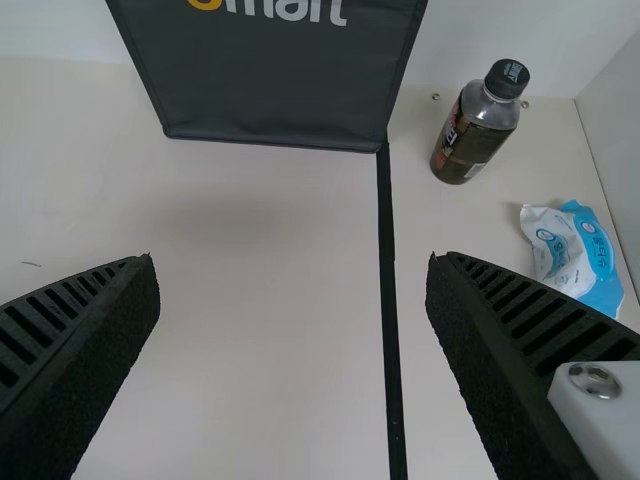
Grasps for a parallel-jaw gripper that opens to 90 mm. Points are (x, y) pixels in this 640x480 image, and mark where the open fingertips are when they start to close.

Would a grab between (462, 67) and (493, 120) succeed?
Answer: No

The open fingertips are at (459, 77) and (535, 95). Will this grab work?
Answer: Yes

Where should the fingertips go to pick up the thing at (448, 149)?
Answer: [[463, 83], [532, 102]]

